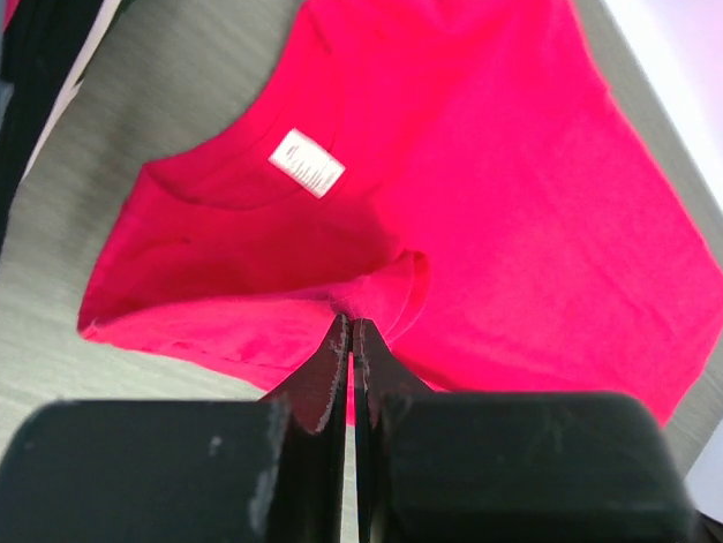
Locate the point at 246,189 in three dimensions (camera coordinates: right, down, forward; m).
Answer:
(-0.072, -0.051, 0.284)

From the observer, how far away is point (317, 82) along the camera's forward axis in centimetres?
28.3

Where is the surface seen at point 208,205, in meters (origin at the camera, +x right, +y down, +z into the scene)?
(-0.093, -0.040, 0.276)

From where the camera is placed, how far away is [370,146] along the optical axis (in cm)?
30.8

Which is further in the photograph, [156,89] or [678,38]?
[678,38]

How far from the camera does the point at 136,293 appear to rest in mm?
268

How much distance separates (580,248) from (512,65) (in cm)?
18.6

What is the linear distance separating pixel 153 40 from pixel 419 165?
18.2 centimetres

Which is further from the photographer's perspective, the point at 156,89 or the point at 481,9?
the point at 481,9

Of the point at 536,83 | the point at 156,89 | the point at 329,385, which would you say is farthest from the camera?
the point at 536,83

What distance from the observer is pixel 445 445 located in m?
0.032

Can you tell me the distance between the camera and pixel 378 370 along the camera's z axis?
0.318 feet

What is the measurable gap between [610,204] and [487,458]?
465 mm

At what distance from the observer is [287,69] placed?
275 mm

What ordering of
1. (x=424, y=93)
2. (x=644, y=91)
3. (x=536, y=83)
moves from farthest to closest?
(x=644, y=91), (x=536, y=83), (x=424, y=93)

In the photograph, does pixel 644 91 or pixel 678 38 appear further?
pixel 644 91

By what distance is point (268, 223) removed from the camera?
0.294 metres

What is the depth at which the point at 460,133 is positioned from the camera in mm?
336

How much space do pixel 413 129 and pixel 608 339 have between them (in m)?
0.329

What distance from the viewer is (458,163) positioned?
0.342m

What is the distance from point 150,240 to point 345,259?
12.6 cm

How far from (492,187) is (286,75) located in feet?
0.597

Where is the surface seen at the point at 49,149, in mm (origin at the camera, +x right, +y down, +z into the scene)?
(-165, -65, 238)
